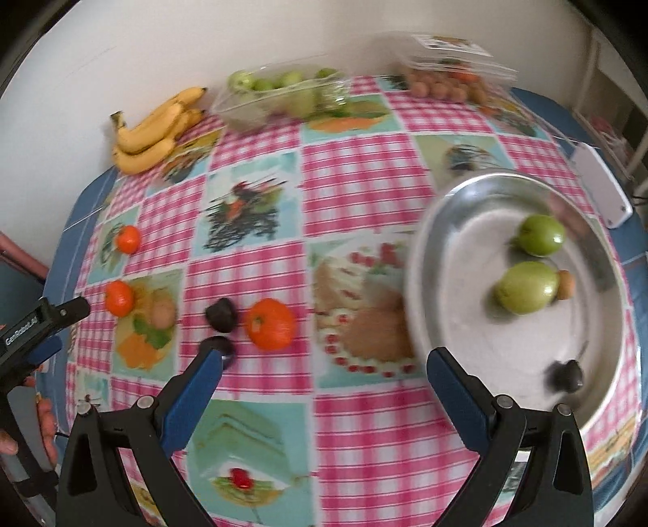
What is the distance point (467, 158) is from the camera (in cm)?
20.6

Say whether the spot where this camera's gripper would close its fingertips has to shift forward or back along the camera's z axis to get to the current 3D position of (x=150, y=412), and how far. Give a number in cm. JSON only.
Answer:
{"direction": "back", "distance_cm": 7.3}

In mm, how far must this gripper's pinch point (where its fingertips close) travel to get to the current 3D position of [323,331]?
44

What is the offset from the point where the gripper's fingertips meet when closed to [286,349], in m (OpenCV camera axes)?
(-0.027, 0.015, 0.044)

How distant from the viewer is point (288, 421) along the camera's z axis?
0.502 feet

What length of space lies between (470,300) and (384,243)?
0.264 feet

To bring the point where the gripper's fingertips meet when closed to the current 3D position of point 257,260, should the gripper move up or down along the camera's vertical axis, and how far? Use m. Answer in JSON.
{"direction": "up", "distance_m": 0.052}

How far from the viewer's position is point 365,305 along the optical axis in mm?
175

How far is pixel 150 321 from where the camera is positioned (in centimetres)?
20.5

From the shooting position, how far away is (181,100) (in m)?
0.27

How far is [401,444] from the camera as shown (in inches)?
5.24

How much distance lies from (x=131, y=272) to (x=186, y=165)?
0.17 meters

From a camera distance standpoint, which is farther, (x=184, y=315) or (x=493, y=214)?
(x=184, y=315)

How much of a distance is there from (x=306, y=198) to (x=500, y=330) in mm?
198

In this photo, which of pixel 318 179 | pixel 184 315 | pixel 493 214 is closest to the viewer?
pixel 493 214

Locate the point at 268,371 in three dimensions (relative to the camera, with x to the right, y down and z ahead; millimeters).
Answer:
(-39, 67, 169)

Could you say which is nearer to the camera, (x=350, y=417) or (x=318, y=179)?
(x=350, y=417)

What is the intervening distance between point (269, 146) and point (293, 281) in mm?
177

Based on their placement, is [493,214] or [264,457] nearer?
[264,457]

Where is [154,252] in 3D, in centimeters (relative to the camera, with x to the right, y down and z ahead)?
(-19.5, -3.0, 23.9)

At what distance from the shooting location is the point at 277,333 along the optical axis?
15.3cm

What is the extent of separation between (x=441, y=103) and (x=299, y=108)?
0.638 ft

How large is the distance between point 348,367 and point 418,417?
0.06m

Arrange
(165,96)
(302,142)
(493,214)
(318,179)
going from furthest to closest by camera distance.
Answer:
(165,96) → (302,142) → (318,179) → (493,214)

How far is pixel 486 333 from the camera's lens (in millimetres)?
149

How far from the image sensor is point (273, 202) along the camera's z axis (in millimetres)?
227

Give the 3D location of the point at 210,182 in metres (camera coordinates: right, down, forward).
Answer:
(-0.133, -0.114, 0.258)
